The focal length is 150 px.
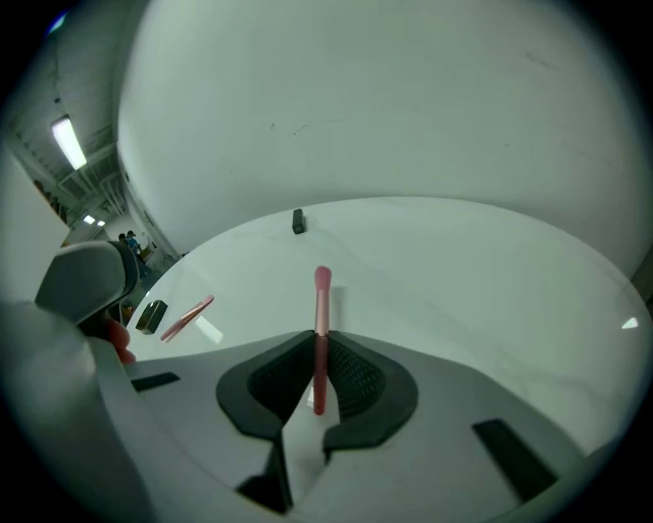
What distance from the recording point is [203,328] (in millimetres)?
167

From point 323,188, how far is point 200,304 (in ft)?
1.190

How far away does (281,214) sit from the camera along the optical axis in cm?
38.0

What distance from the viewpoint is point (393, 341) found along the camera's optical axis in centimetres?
11.6

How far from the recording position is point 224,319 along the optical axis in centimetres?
17.2

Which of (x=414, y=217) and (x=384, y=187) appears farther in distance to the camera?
(x=384, y=187)

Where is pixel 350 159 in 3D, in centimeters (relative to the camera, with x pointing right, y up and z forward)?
(5.8, 21.6, 30.4)

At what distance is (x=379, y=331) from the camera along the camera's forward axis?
0.126 meters

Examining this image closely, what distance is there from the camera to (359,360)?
0.072 meters

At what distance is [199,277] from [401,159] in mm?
468

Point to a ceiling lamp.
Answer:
[68,142]

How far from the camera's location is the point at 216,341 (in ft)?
0.488

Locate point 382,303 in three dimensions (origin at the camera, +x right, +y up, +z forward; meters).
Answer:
(0.058, -0.045, 0.144)

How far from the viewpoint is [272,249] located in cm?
26.3

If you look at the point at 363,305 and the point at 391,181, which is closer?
the point at 363,305

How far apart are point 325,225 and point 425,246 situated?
17.1cm

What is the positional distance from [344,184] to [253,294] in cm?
30.8

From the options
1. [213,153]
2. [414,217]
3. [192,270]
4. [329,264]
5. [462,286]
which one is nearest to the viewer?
[462,286]
